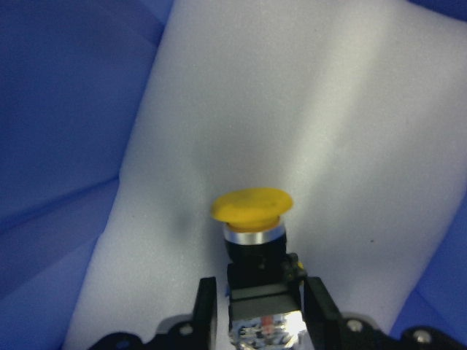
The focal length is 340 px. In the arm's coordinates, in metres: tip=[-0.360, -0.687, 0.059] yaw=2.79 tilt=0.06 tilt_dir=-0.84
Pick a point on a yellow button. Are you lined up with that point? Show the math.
Yellow button: at (252, 208)
Spot straight below the gripper: (260, 297)
Offset right in the picture: about -0.003 m
Offset up in the picture: about 0.042 m
Picture right, in the arm's axes = (cos(yaw), sin(yaw)) = (cos(2.79), sin(2.79)) = (-0.939, 0.344)
Picture up, in the arm's axes = (-sin(yaw), cos(yaw)) = (-0.344, -0.939)
Move = offset right * picture right + offset up * picture up = -0.003 * (-0.939, 0.344) + 0.042 * (-0.344, -0.939) = (-0.012, -0.040) m
Goal = tip + move = (-0.360, -0.687) + (-0.012, -0.040) = (-0.372, -0.727) m
Length of the move = sqrt((-0.012)^2 + (-0.040)^2) = 0.042 m
Lined up (within 0.02 m)? 0.042 >= 0.02, so no
